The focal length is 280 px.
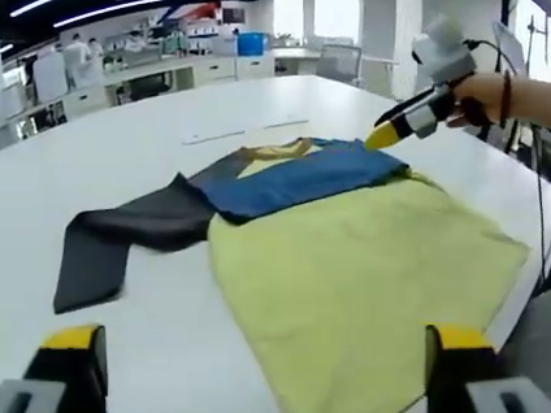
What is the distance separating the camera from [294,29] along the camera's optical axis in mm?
5742

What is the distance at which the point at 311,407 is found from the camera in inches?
6.08

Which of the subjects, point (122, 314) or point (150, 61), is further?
point (150, 61)

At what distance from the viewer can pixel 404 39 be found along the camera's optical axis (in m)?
3.521

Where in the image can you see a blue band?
(308,179)

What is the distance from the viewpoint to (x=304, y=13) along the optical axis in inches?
212.85

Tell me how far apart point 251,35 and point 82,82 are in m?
1.713

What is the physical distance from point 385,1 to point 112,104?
13.881 feet

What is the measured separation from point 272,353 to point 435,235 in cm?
24.3

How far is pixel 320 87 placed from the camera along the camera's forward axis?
3.256 ft

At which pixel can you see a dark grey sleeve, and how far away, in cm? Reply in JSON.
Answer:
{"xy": [115, 248], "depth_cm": 28.2}

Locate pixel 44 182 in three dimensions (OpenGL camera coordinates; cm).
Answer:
(-48.9, 5.6, -42.9)

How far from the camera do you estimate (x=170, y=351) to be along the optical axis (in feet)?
0.617

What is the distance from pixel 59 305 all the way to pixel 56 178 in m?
0.368

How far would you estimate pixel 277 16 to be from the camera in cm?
587.8

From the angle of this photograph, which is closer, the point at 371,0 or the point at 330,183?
the point at 330,183

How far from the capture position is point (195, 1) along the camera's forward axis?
17.088 feet

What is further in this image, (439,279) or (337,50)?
(337,50)

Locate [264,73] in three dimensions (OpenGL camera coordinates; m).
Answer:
(-0.097, 1.311, -2.477)
